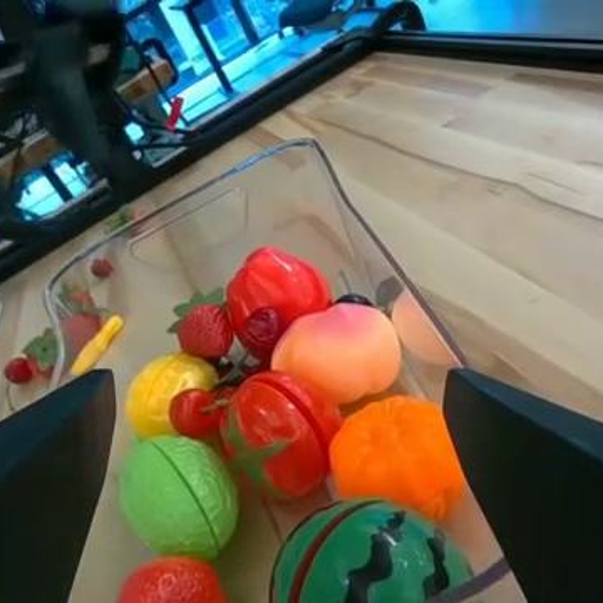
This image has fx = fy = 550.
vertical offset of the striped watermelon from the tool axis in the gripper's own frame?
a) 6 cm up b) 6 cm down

b

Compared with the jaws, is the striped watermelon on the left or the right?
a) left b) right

b

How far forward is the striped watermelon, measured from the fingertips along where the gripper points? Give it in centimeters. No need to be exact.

2 cm.

